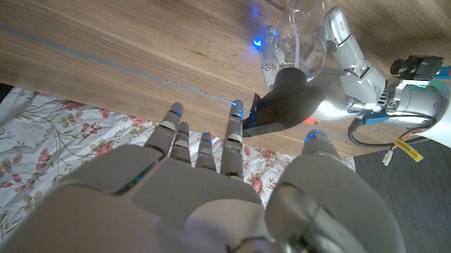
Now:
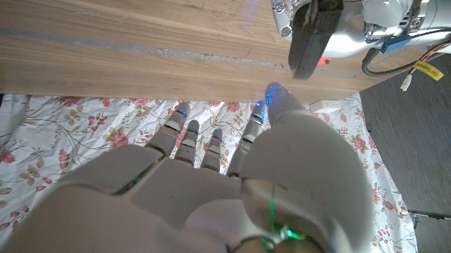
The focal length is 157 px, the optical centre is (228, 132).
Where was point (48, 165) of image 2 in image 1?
[25, 162]
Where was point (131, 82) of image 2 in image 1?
[133, 101]
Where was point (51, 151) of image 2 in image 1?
[34, 149]
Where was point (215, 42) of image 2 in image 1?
[215, 84]
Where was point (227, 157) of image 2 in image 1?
hidden
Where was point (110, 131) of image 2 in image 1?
[100, 141]
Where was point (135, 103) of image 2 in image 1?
[133, 121]
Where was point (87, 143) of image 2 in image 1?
[72, 149]
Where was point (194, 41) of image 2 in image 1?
[196, 80]
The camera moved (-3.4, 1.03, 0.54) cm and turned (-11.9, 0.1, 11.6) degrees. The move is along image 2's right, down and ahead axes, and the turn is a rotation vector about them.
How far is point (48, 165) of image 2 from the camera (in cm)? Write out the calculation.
Match in image 1: (25, 162)
Lens distortion: small
Without the rotation = (25, 162) rotated by (11.9, -0.1, -11.6) degrees = (40, 168)
Disparity in x = 40 - 48 = -8 px, too small to triangulate
Depth ≈ 45.8 cm
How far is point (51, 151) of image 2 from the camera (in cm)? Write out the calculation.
Match in image 1: (34, 149)
Lens distortion: small
Without the rotation = (34, 149) rotated by (11.9, -0.1, -11.6) degrees = (42, 154)
Disparity in x = 42 - 51 = -9 px, too small to triangulate
Depth ≈ 46.7 cm
